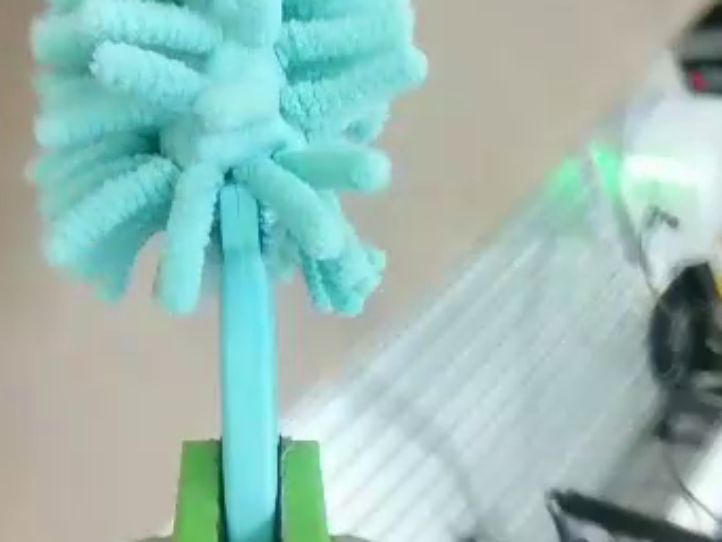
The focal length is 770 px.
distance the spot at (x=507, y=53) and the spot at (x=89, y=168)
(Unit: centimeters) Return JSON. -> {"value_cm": 40}
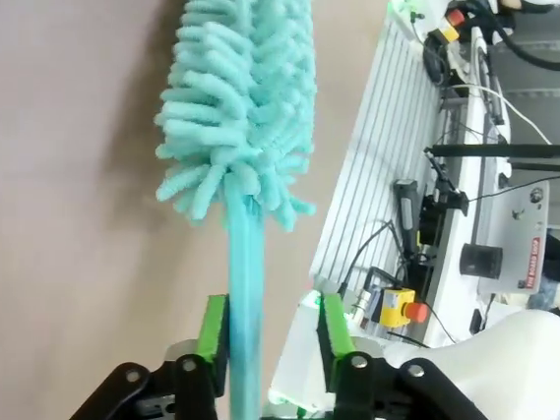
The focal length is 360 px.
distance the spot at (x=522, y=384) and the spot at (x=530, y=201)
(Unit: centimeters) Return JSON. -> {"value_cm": 82}
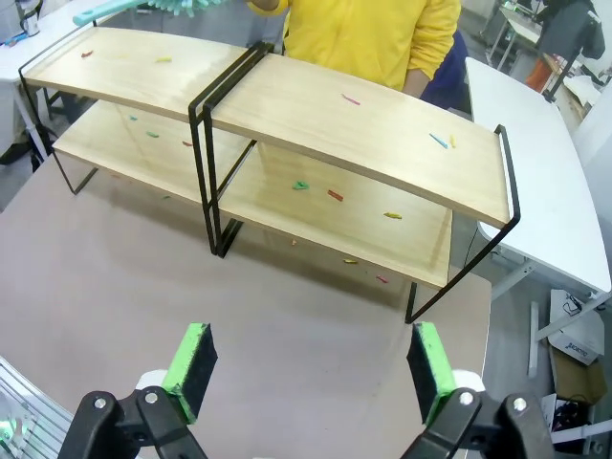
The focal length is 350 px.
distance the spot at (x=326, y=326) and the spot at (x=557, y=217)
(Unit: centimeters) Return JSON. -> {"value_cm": 83}
